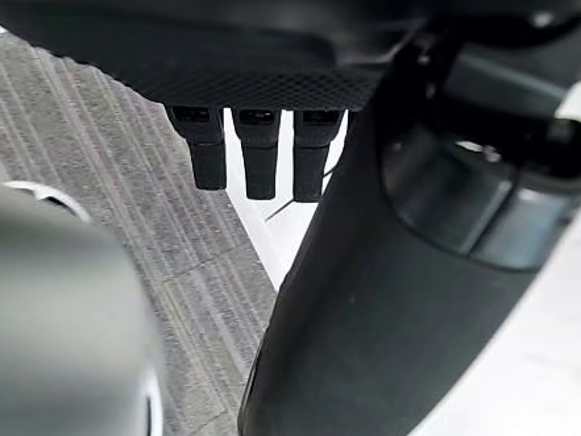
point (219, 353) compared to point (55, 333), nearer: point (55, 333)
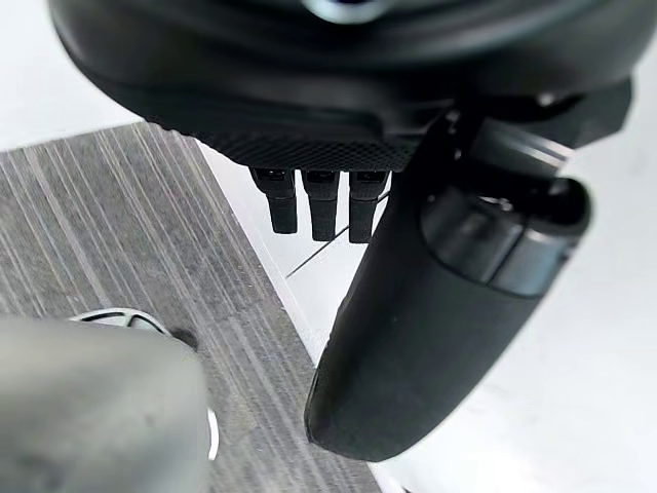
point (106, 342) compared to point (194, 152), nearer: point (106, 342)
